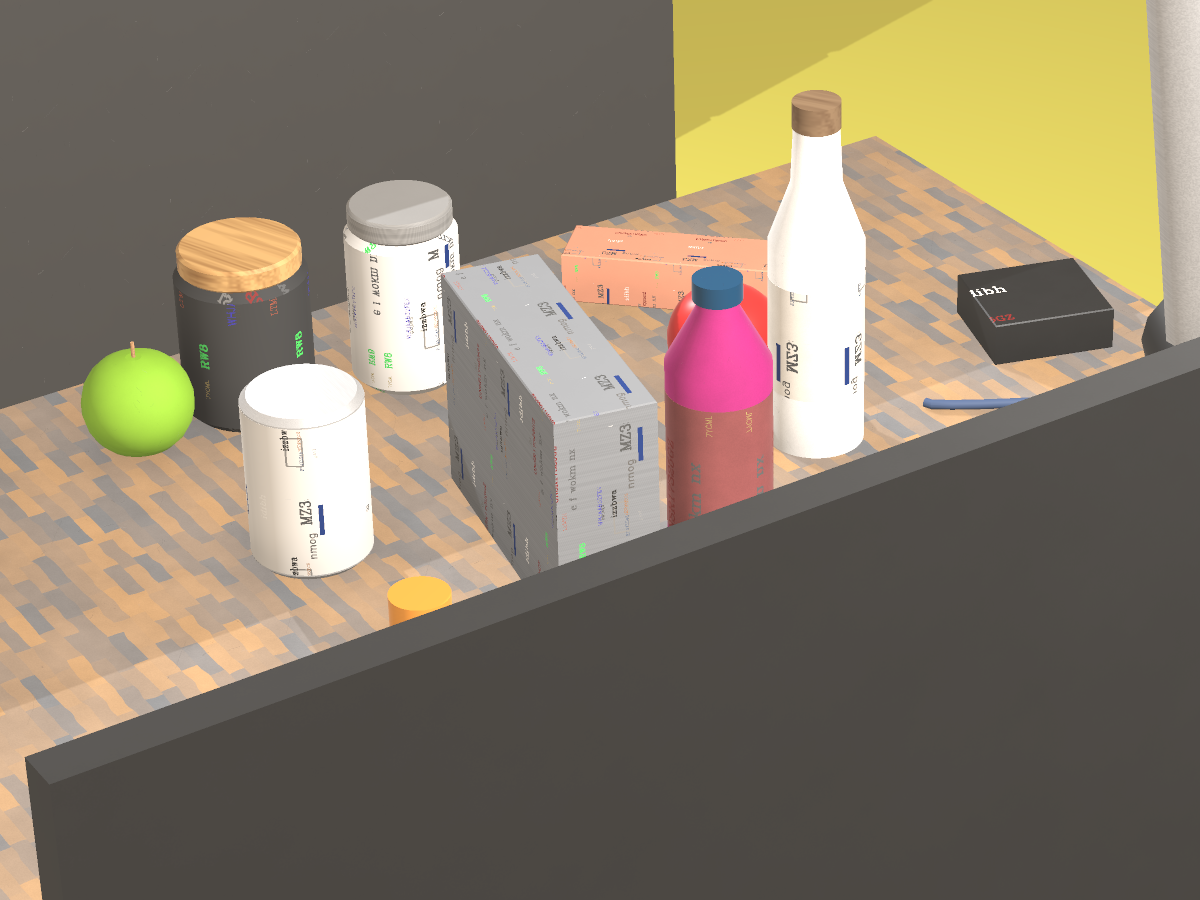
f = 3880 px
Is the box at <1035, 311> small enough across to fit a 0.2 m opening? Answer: Yes.
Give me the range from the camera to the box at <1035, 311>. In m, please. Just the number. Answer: 2.51
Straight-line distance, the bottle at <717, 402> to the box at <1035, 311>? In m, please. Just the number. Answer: 0.34
